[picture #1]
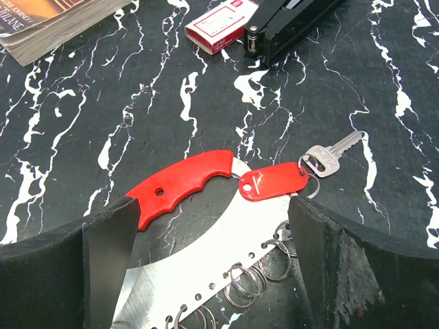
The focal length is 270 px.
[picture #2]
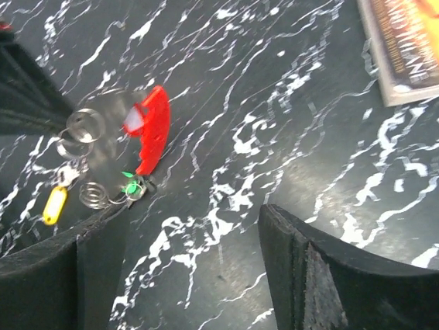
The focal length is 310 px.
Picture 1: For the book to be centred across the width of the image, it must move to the right.
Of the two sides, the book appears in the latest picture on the right.
